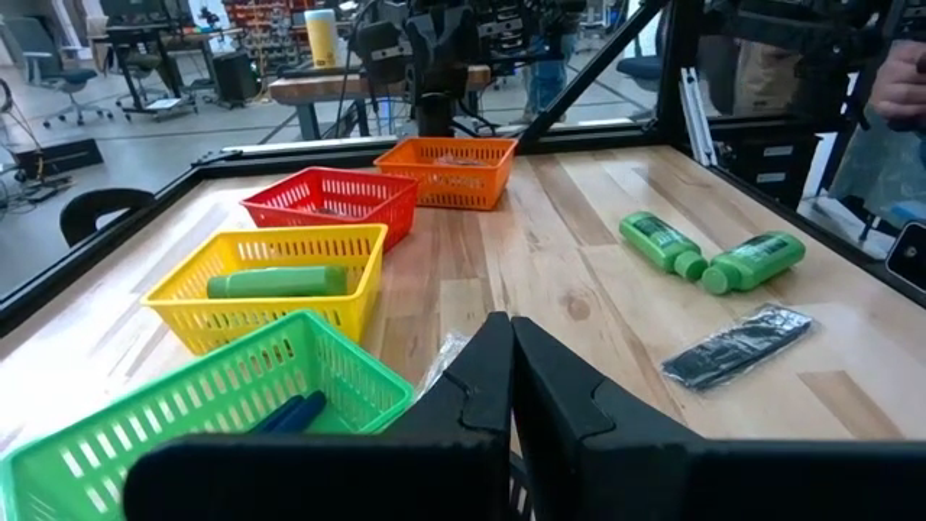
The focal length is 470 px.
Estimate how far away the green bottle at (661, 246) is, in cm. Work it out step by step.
Actual span ≈ 4.4 cm
Opposite edges: (651, 261), (675, 228)
Span in the image = √((675 - 651)² + (261 - 228)²) = 41 px
Distance = focal length · actual span / span in the image = 470 · 4.4 / 41 = 50.4 cm
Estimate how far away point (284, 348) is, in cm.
32.6
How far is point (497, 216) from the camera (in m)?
0.628
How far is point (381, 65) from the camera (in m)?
0.545
